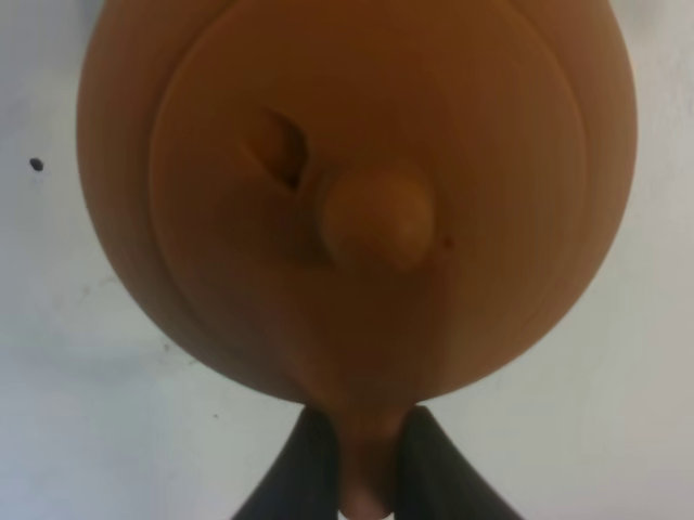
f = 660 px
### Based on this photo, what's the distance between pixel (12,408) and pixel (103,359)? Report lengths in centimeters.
3 cm

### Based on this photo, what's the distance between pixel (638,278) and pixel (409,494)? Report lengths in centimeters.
12 cm

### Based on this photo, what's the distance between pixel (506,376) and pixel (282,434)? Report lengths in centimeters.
7 cm

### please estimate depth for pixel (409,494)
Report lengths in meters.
0.10 m

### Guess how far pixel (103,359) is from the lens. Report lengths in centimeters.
19 cm

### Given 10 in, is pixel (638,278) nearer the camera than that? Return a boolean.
true

